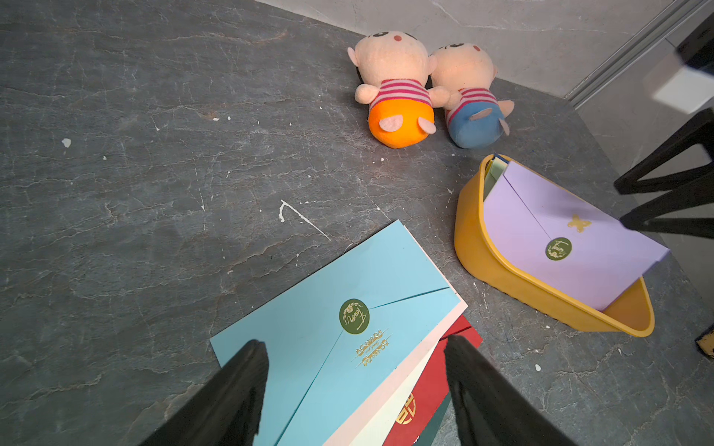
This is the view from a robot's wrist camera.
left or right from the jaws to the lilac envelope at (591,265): right
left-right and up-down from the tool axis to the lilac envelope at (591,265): right: 29.4 cm and down: 10.7 cm
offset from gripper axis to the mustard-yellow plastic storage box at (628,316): right: 32.3 cm and down: 14.8 cm
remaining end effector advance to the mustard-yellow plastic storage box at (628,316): 14.9 cm
